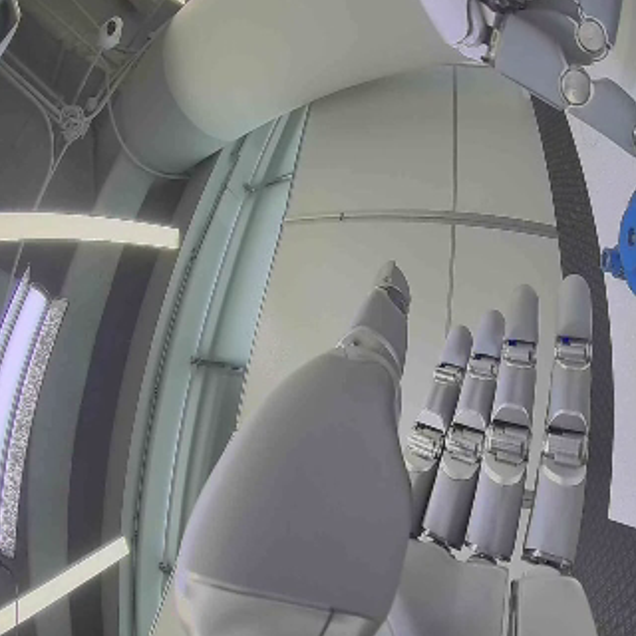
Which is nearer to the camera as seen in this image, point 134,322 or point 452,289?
point 452,289

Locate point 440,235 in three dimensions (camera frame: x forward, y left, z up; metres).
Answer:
(0.943, -0.451, 0.267)

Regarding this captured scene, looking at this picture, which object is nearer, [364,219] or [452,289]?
[452,289]

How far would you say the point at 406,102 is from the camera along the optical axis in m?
1.19

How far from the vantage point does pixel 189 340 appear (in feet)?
5.89

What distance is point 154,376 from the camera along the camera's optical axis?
153.0cm

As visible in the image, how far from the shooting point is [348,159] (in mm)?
1243

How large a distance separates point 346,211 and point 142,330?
1380 mm

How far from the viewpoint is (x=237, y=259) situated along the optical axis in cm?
195.0

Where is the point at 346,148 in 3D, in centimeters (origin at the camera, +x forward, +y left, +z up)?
(127.0, -12.0, 68.6)

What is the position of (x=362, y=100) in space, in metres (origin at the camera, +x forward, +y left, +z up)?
(1.323, -0.202, 0.968)

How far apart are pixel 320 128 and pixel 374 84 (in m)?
0.36

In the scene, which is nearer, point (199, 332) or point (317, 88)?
point (317, 88)

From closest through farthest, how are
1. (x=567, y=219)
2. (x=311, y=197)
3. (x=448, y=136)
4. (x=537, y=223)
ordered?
1. (x=567, y=219)
2. (x=537, y=223)
3. (x=448, y=136)
4. (x=311, y=197)

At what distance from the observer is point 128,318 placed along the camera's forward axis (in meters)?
1.60

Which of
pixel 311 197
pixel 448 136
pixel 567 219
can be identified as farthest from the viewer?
pixel 311 197

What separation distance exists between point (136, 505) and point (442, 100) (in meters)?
2.55

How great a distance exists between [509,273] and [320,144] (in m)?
1.06

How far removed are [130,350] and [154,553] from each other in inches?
44.70

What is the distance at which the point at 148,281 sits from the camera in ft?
5.60

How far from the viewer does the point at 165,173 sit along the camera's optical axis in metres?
1.76

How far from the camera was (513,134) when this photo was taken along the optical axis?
35.01 inches

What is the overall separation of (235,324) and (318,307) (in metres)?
0.87
